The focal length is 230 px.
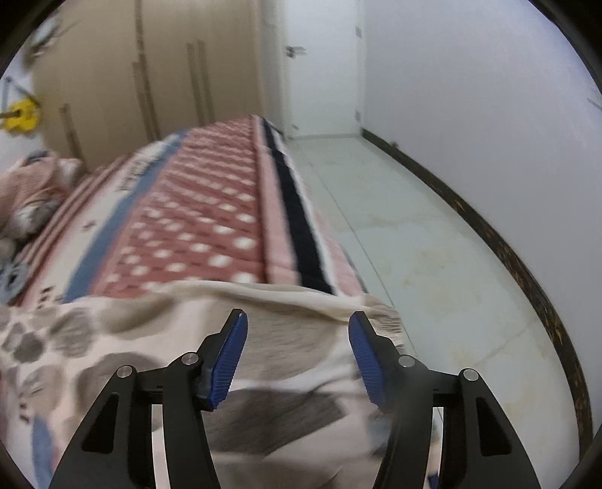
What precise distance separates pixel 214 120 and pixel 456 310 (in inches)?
73.71

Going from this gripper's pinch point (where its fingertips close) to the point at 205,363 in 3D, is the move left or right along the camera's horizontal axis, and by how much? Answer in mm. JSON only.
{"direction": "left", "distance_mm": 34}

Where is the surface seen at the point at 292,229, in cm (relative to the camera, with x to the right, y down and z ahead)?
(-0.4, -3.4, 29.7)

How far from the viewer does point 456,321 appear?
71.5cm

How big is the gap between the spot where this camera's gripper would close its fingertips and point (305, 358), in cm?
5.2

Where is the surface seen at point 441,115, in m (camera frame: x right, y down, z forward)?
(0.943, -0.914, 1.074)

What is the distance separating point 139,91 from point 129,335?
182.3 centimetres

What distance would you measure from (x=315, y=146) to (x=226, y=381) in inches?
89.11

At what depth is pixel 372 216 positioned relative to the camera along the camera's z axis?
1198mm

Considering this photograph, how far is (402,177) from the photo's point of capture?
1.533m

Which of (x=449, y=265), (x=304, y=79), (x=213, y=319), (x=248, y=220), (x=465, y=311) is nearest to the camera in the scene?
(x=213, y=319)

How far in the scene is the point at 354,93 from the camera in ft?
6.290

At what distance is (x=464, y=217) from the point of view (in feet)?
3.712

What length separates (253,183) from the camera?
0.395m

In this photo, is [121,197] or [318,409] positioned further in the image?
[121,197]

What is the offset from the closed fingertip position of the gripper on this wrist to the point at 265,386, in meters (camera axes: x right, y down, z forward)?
(-0.022, 0.050, 0.007)

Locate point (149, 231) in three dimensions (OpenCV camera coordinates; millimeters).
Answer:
(-242, -41, 326)

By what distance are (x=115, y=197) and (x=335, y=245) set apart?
0.571 m

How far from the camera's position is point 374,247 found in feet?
3.379

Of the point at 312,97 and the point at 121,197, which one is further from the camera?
the point at 312,97

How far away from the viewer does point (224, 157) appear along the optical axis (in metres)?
0.514

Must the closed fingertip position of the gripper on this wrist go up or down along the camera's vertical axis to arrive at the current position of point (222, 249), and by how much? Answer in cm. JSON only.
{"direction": "up", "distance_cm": 4.5}

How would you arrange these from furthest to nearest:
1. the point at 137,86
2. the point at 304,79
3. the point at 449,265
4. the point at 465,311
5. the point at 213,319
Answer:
the point at 304,79
the point at 137,86
the point at 449,265
the point at 465,311
the point at 213,319

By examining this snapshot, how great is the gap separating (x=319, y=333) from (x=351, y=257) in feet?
2.821

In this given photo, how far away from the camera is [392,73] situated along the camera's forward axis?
1362 millimetres

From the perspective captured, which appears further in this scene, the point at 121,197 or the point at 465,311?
the point at 465,311

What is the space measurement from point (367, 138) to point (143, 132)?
2.113 meters
